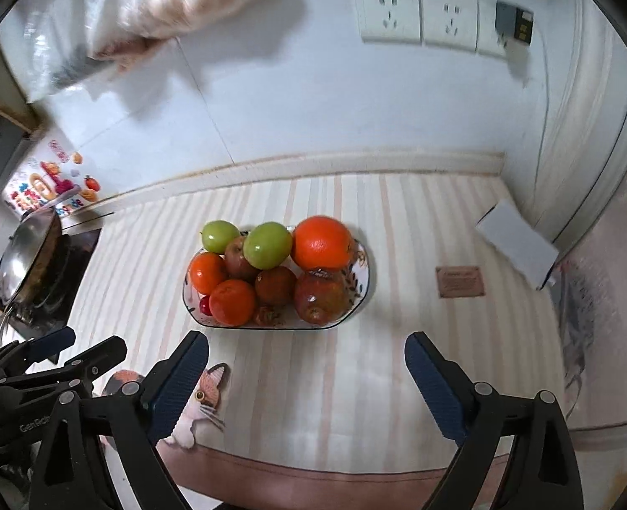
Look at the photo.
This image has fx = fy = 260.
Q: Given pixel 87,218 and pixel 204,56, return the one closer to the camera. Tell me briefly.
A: It looks like pixel 204,56 is nearer.
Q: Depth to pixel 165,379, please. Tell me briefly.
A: Approximately 7.4 centimetres.
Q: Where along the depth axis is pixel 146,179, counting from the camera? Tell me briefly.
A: It's about 51.3 centimetres away.
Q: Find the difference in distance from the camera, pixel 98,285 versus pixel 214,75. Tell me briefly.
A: Pixel 98,285 is farther by 12.6 centimetres.
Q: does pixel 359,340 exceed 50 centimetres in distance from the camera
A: no
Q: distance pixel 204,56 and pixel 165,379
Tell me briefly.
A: That's roughly 42.8 centimetres.
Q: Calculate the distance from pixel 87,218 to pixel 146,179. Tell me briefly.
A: It's about 36.1 centimetres.
